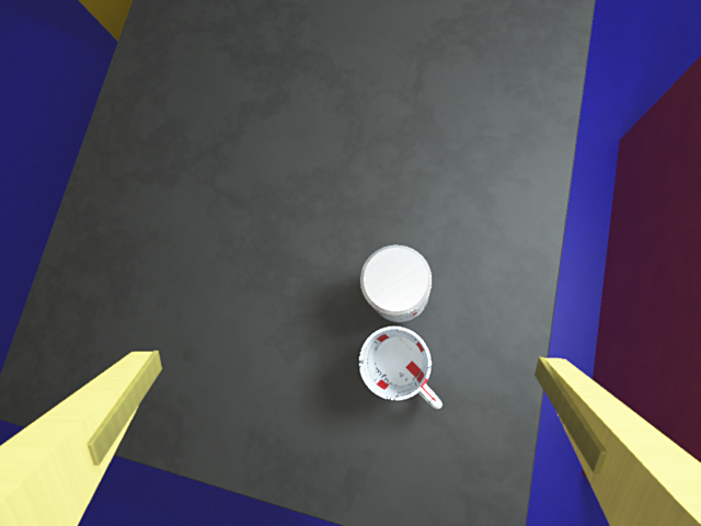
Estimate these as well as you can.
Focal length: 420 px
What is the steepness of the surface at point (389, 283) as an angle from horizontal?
0°.
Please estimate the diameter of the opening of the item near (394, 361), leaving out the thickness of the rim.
7cm.
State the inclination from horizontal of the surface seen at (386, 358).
0°.
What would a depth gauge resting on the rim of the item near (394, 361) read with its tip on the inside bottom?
9cm.
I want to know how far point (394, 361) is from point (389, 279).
13cm.
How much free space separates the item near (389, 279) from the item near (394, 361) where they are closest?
1cm.
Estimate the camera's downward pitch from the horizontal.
75°.
